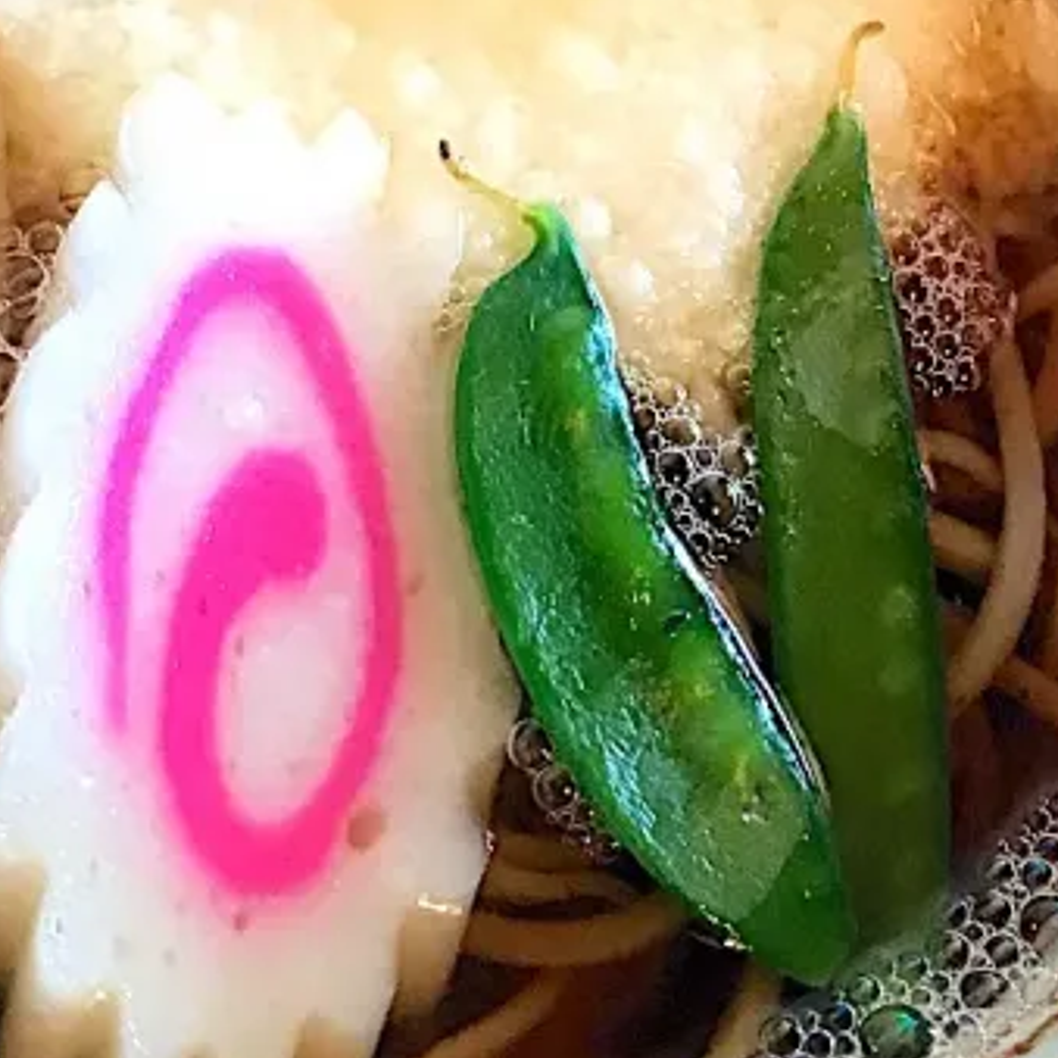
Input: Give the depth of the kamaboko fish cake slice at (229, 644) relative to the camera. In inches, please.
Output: 12.8 in
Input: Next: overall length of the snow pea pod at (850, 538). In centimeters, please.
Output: 6.3 cm
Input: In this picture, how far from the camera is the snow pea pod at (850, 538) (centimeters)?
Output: 34.4 cm
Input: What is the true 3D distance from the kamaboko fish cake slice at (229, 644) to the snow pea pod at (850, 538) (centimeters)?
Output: 4.9 cm
